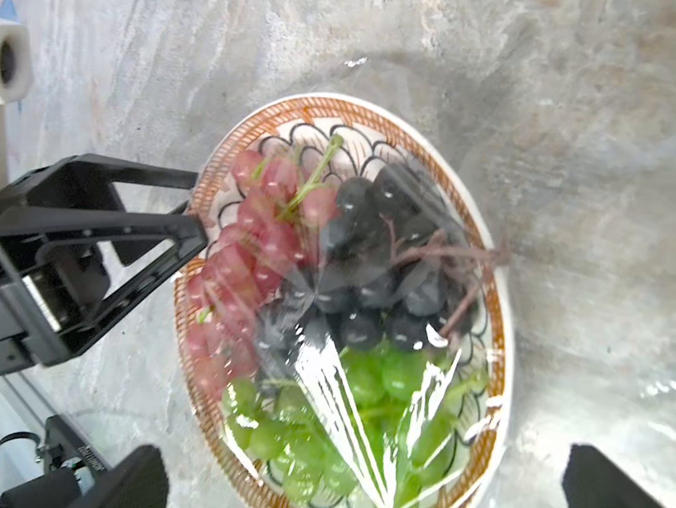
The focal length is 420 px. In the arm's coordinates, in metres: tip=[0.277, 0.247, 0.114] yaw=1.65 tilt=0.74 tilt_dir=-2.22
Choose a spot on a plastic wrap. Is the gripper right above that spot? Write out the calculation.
Plastic wrap: at (343, 317)
Going straight down, the gripper lands at: (489, 373)
Gap right in the picture ≈ -0.054 m
Gap up in the picture ≈ 0.016 m
Picture right, in the arm's axes = (cos(yaw), sin(yaw)) = (cos(1.65), sin(1.65)) = (-0.079, 0.997)
Picture up, in the arm's axes = (-sin(yaw), cos(yaw)) = (-0.997, -0.079)
Move = gap right · picture right + gap up · picture up = -0.054 · (-0.079, 0.997) + 0.016 · (-0.997, -0.079) = (-0.012, -0.055) m
Target = tip + move = (0.277, 0.247) + (-0.012, -0.055) = (0.265, 0.192) m
Distance to move = √((-0.012)² + (-0.055)²) = 0.056 m
Lined up (within 0.02 m)? 0.056 ≥ 0.02, so no
